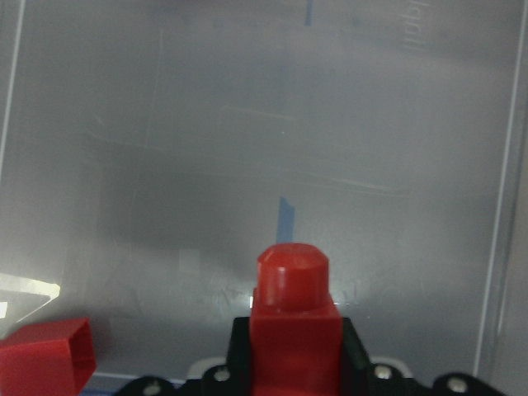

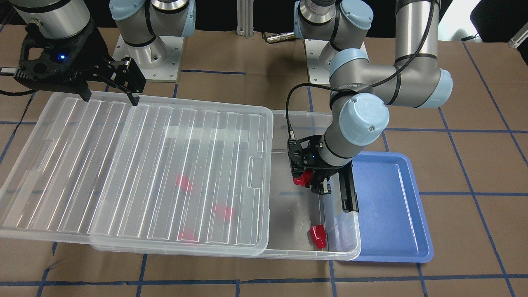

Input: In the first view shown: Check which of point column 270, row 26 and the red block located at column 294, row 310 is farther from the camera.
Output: point column 270, row 26
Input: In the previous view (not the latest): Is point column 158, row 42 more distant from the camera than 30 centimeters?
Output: no
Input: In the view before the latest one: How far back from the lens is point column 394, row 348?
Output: 24.4 centimeters
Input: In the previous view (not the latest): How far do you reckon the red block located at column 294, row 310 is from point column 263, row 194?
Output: 10.7 centimeters
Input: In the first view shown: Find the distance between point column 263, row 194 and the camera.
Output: 23.2 centimeters
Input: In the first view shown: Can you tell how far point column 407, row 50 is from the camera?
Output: 24.0 centimeters
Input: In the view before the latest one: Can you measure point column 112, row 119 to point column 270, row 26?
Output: 10.9 centimeters
